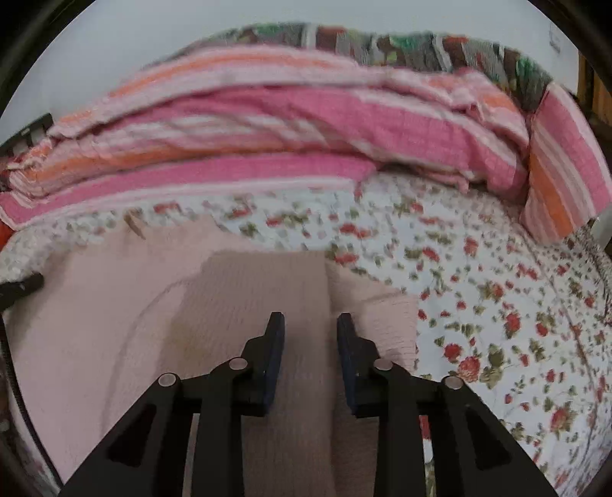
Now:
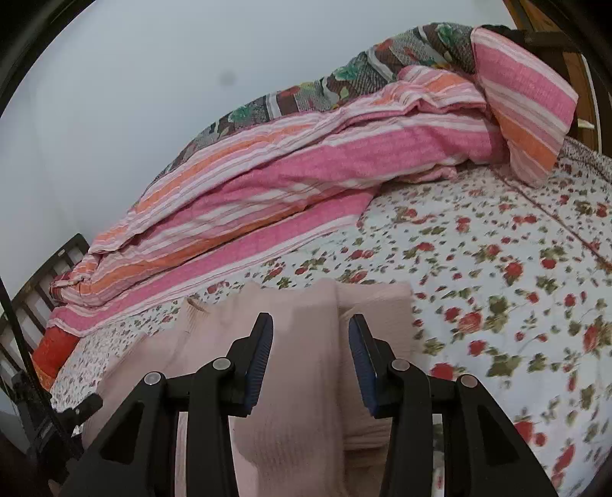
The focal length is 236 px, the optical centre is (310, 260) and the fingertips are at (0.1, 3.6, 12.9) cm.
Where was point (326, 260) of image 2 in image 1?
[309, 221]
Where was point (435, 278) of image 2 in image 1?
[438, 297]
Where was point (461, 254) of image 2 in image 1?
[466, 280]
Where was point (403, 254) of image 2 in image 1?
[405, 252]
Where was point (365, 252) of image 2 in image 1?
[359, 229]
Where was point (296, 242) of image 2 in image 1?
[276, 184]
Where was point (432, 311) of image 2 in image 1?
[431, 339]
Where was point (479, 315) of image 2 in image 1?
[478, 362]
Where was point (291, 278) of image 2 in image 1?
[259, 226]
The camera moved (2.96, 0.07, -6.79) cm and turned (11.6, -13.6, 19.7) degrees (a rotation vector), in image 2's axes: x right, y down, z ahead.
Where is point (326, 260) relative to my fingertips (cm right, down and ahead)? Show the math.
Same point in image 1: (309, 221)
Lens distortion: small
Corrected for the turn = (309, 221) rotated by (-11.6, 13.6, -19.7) degrees = (360, 261)
Disparity in x = 360 - 326 = 34 px
Pixels from centre = 360 - 310 = 50 px
Depth = (focal length * move right - pixels from centre * move ahead) / disparity = (236 * 2.96 - 50 * (-6.79)) / 34 = (698.56 - (-339.5)) / 34 = 1038.06 / 34 = 30.5 cm
Right of the camera = (x - centre x) * depth / focal length = (326 - 310) * 30.5 / 236 = 2.1 cm
Down from the camera = (y - centre y) * depth / focal length = (260 - 260) * 30.5 / 236 = 0.0 cm
Offset = (right, down, depth) - fingertips = (2.1, 0.0, 30.5) - (0.1, 3.6, 12.9) = (2.0, -3.6, 17.6) cm
Between the fingers? no
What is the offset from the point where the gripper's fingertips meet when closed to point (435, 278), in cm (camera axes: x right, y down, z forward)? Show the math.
Same point in image 1: (438, 297)
Lens distortion: large, but it mostly cancels out here
Corrected for the turn = (438, 297) rotated by (-11.6, 13.6, -19.7) degrees = (545, 291)
Disparity in x = 545 - 435 = 110 px
Pixels from centre = 545 - 310 = 235 px
Depth = (focal length * move right - pixels from centre * move ahead) / disparity = (236 * 2.96 - 235 * (-6.79)) / 110 = (698.56 - (-1595.65)) / 110 = 2294.21 / 110 = 20.9 cm
Right of the camera ~ 12.2 cm
Down from the camera ~ 1.7 cm
Offset = (right, down, depth) - fingertips = (12.2, 1.7, 20.9) - (0.1, 3.6, 12.9) = (12.1, -1.9, 8.0) cm
Between the fingers? no
